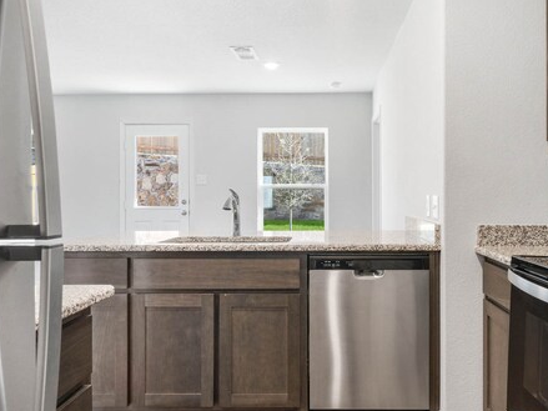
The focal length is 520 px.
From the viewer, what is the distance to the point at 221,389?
8.39ft

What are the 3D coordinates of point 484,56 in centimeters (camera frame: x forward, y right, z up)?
(230, 96, 68)

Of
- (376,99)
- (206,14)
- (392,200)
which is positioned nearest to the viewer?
(206,14)

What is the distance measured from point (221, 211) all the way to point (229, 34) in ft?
9.22

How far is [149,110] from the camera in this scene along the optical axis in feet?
21.3

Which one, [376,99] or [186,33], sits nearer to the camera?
[186,33]

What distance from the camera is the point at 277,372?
8.29 ft

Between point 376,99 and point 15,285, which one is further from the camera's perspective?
point 376,99

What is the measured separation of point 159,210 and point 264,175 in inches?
53.3

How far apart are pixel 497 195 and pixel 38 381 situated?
2.13 m

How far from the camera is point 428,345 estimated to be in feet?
7.99

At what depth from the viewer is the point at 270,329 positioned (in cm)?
253

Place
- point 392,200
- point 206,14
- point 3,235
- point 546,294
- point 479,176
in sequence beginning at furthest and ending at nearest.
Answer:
point 392,200
point 206,14
point 479,176
point 546,294
point 3,235

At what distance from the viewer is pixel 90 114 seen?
6.59m

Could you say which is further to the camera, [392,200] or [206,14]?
[392,200]

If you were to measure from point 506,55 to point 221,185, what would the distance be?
446 centimetres

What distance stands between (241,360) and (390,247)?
2.94 ft

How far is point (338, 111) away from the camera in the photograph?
6.22 meters

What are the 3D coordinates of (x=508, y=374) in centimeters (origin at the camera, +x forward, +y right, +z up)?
(182, 85, -61)

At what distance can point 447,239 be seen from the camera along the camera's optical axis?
234 centimetres

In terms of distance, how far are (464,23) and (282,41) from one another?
2.03 m

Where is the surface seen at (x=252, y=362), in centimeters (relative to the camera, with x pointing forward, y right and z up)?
(254, -10, -76)

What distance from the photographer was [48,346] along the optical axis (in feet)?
2.12
